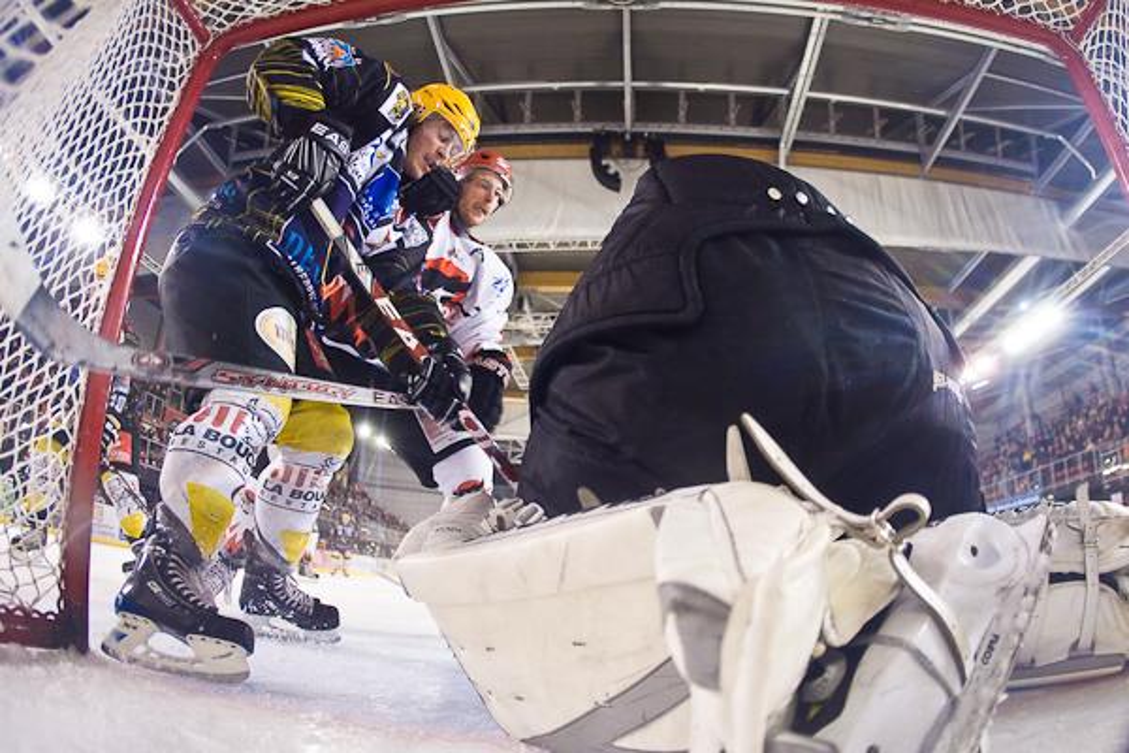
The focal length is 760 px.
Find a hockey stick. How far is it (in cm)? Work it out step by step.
Location: (405, 330)
Opposite edges: (311, 202), (514, 484)
Size in pixels = √((514 - 311)² + (484 - 202)²) = 347 px
True size ≈ 91.9 cm
Distance from the camera = focal length × true size / size in pixels = 760 × 91.9 / 347 = 201.3 cm
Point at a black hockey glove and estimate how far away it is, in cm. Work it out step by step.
Location: (309, 164)
Opposite edges: (279, 202), (339, 127)
Size in pixels = √((339 - 279)² + (202 - 127)²) = 96 px
True size ≈ 22.9 cm
Distance from the camera = focal length × true size / size in pixels = 760 × 22.9 / 96 = 181.3 cm
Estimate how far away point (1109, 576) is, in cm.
115.0
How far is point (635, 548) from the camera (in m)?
0.717
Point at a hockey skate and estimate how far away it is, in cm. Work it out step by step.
Location: (175, 616)
Opposite edges: (138, 560), (222, 680)
Size in pixels = √((222 - 138)² + (680 - 560)²) = 146 px
True size ≈ 27.6 cm
Distance from the camera = focal length × true size / size in pixels = 760 × 27.6 / 146 = 143.7 cm
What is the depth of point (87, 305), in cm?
171.3
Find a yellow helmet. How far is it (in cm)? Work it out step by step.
Location: (448, 110)
Opposite edges: (416, 89), (477, 132)
Size in pixels = √((477 - 416)² + (132 - 89)²) = 75 px
True size ≈ 21.5 cm
Distance from the camera = focal length × true size / size in pixels = 760 × 21.5 / 75 = 217.9 cm
